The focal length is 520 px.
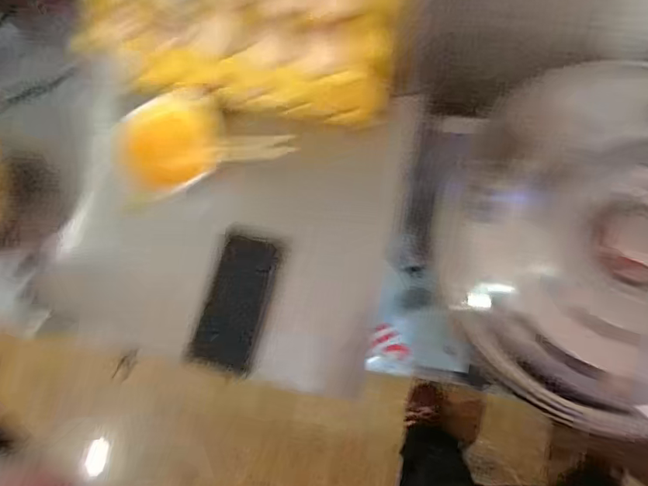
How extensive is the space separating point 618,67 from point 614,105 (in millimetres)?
48

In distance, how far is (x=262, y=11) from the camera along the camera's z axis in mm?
467

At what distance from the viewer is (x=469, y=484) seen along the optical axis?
1.202m

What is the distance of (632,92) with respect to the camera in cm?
68.5

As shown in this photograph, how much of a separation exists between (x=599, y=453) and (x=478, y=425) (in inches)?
10.11

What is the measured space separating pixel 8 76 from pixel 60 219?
21.3 cm

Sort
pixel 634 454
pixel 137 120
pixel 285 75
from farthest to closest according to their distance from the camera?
pixel 634 454
pixel 137 120
pixel 285 75

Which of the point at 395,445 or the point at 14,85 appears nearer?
the point at 14,85

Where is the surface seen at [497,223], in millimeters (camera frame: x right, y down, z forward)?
(195, -22, 588)

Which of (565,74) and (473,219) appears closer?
(473,219)

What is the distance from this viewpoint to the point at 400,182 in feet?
2.161

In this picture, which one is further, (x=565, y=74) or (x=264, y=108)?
(x=565, y=74)

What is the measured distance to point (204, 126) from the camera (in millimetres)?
602

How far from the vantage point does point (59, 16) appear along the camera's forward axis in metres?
0.707

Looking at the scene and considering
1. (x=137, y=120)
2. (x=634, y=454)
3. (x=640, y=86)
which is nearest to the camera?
(x=137, y=120)

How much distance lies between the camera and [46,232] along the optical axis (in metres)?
0.660

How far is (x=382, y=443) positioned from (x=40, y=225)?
0.936m

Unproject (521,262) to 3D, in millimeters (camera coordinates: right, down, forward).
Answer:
(219, 22, 586)

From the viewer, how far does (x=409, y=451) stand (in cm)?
124.9

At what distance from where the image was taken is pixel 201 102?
57.9 centimetres

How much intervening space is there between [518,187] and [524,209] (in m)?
0.024

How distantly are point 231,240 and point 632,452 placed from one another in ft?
3.507

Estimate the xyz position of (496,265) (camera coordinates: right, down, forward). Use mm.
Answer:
(195, 25, 594)
